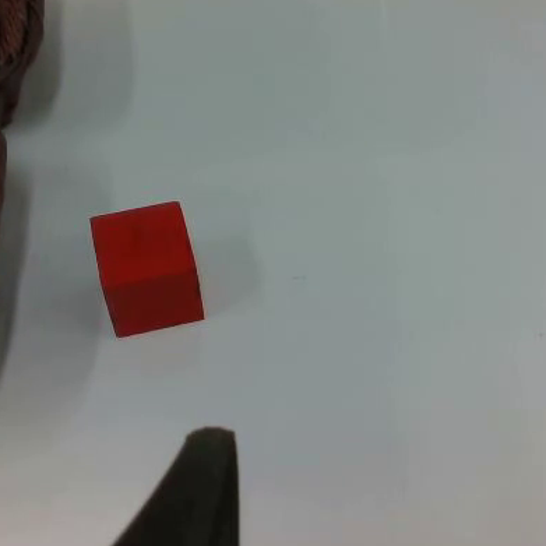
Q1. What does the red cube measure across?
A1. Somewhere near 0.047 meters.

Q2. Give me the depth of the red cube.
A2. 0.441 meters or so.

